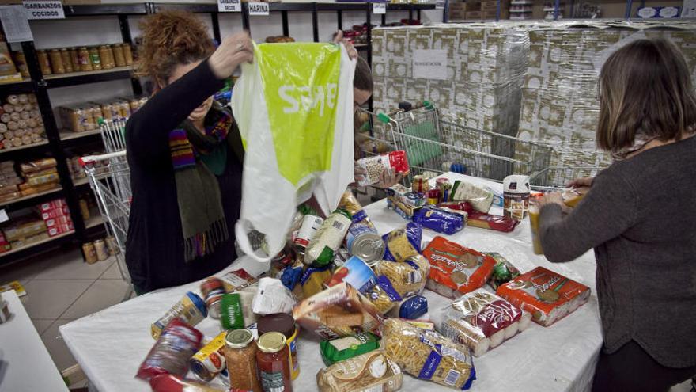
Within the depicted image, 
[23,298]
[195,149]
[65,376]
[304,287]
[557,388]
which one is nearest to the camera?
[557,388]

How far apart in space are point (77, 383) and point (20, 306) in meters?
0.61

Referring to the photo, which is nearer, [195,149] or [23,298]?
[195,149]

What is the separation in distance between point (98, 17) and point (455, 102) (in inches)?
134

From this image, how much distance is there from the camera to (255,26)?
17.5 feet

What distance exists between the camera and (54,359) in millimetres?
2543

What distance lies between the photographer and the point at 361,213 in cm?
150

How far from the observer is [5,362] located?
1.34m

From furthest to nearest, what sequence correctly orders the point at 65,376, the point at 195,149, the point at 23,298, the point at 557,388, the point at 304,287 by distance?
the point at 23,298, the point at 65,376, the point at 195,149, the point at 304,287, the point at 557,388

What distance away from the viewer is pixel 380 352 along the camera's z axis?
3.36 feet

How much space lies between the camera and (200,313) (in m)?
1.28

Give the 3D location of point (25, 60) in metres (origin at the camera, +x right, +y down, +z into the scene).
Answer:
(-2.49, -1.05, 3.30)

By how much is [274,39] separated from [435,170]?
289 cm

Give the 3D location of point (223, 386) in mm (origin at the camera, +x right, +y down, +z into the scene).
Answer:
(-306, 468, 1048)

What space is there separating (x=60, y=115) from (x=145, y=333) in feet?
11.7

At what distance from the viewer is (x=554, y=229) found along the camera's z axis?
1146 millimetres

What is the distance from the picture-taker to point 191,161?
4.82ft

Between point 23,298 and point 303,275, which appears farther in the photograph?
point 23,298

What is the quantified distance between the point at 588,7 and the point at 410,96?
455 centimetres

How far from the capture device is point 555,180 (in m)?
3.14

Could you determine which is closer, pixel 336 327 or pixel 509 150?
pixel 336 327

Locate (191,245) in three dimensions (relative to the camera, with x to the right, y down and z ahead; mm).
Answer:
(-553, 176, 1511)

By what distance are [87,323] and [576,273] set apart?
1.65 metres
